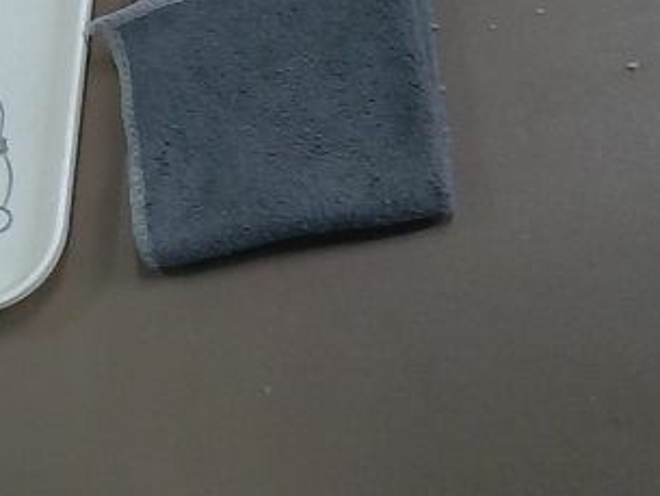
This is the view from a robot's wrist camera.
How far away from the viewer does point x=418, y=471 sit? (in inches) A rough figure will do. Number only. 14
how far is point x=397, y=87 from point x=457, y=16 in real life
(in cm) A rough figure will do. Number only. 4
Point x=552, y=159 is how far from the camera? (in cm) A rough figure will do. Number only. 37
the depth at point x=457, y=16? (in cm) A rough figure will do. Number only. 40
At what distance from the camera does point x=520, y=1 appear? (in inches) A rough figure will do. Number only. 16
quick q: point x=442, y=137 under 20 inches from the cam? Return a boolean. true
